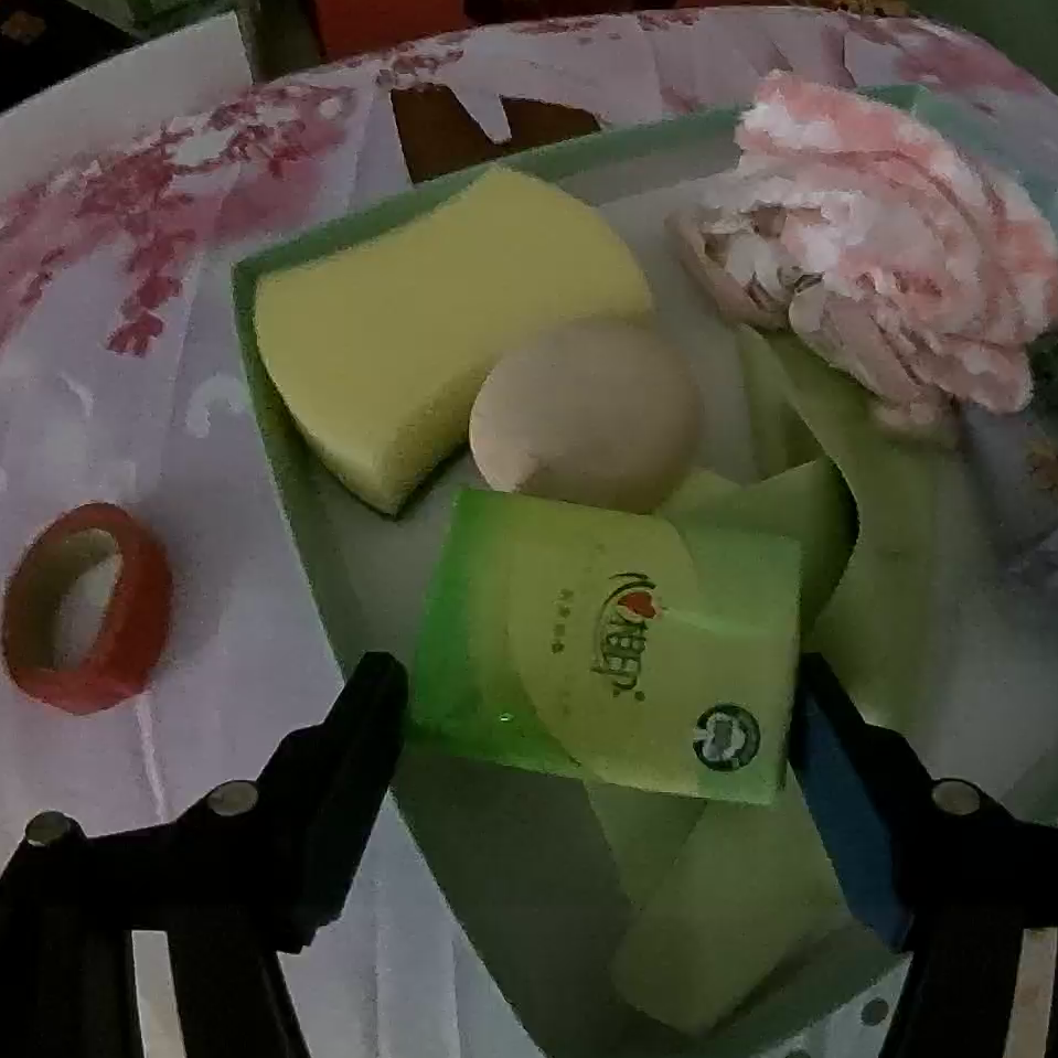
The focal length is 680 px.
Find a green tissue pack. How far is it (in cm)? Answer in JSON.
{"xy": [616, 647], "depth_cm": 9.7}
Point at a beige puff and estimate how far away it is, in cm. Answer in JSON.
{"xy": [587, 417], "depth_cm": 13.7}
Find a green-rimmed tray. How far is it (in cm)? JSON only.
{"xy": [259, 282], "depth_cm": 16.6}
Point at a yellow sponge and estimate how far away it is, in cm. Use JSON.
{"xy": [427, 328], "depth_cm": 15.6}
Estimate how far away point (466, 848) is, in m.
0.12
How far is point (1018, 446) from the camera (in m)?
0.15
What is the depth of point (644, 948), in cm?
11.3
